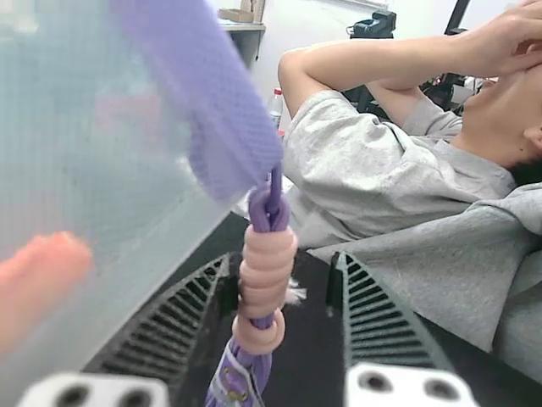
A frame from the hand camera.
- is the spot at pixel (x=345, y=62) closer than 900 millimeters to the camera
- yes
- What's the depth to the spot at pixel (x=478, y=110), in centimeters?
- 50.9 centimeters
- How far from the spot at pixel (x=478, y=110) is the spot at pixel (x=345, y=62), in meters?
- 0.189 meters
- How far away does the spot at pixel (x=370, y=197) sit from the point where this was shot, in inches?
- 18.1 inches
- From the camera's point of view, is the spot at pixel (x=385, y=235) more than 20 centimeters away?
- yes
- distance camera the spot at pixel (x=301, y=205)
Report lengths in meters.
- 0.557 meters
